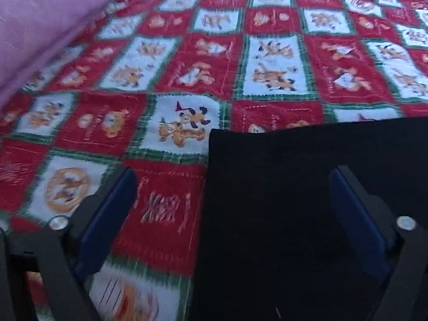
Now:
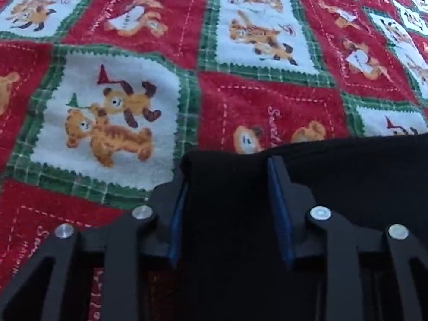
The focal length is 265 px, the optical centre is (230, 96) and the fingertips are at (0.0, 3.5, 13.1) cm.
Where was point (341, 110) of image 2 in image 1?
[321, 112]
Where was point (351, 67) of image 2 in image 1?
[337, 85]
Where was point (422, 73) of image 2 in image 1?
[408, 80]
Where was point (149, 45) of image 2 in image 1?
[203, 89]
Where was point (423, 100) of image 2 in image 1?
[402, 99]
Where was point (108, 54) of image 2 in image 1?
[180, 95]
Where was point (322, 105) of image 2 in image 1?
[308, 110]
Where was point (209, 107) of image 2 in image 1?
[236, 116]
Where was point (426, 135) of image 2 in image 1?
[391, 119]
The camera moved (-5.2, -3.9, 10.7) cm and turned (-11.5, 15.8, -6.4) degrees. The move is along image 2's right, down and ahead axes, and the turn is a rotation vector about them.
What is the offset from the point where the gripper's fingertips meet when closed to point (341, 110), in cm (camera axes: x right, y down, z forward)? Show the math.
Match in image 1: (321, 112)
Lens distortion: small
Without the rotation = (321, 112) rotated by (11.5, -15.8, 6.4) degrees = (245, 65)
Parallax in x = 245 - 341 = -96 px
Pixels from centre = 245 - 230 = 15 px
Depth = (focal length * move right - pixels from centre * move ahead) / parallax = (265 * (-5.2) - 15 * 10.7) / (-96) = (-1378 - 160.5) / (-96) = -1538.5 / (-96) = 16.0 cm
Right of the camera ~ 7.2 cm
Down from the camera ~ 0.9 cm
From the fingertips = (right, down, depth) - fingertips = (7.2, 0.9, 16.0) - (0.0, 3.5, 13.1) = (7.2, -2.6, 2.9) cm
Between the fingers? no
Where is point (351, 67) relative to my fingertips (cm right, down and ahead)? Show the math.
Match in image 1: (337, 85)
Lens distortion: large, but it mostly cancels out here
Without the rotation = (337, 85) rotated by (11.5, -15.8, 6.4) degrees = (264, 41)
Parallax in x = 264 - 351 = -87 px
Pixels from centre = 264 - 230 = 34 px
Depth = (focal length * move right - pixels from centre * move ahead) / parallax = (265 * (-5.2) - 34 * 10.7) / (-87) = (-1378 - 363.8) / (-87) = -1741.8 / (-87) = 20.0 cm
Right of the camera ~ 9.9 cm
Down from the camera ~ -2.4 cm
From the fingertips = (right, down, depth) - fingertips = (9.9, -2.4, 20.0) - (0.0, 3.5, 13.1) = (9.9, -5.9, 6.9) cm
Between the fingers? no
